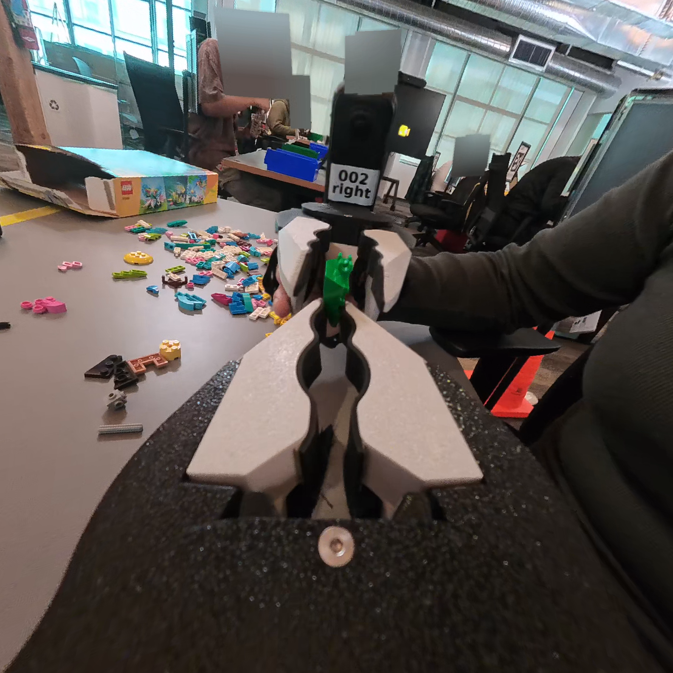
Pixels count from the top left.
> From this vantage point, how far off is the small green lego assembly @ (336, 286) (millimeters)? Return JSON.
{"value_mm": 122}
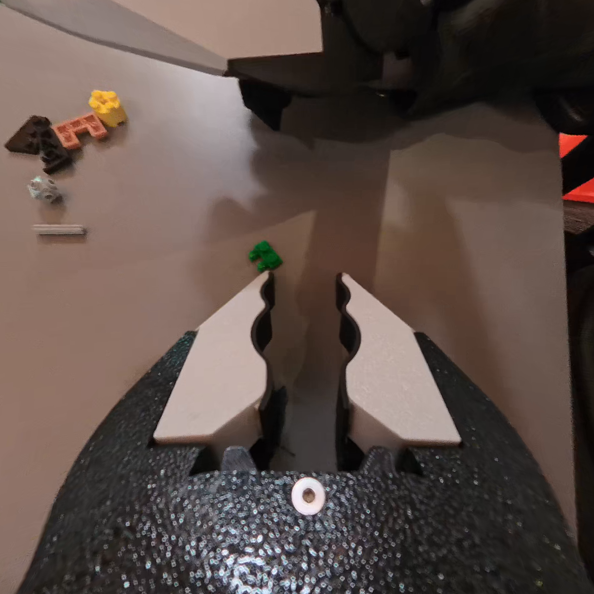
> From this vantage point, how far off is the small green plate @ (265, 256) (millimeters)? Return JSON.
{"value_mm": 155}
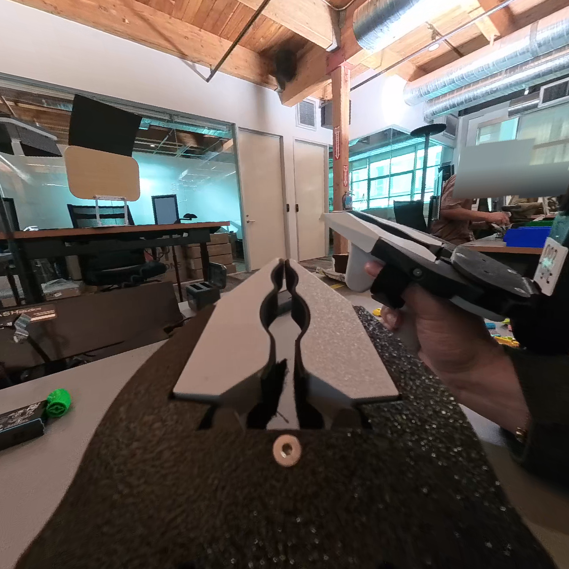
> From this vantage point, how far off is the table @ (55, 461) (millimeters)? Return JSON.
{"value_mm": 176}
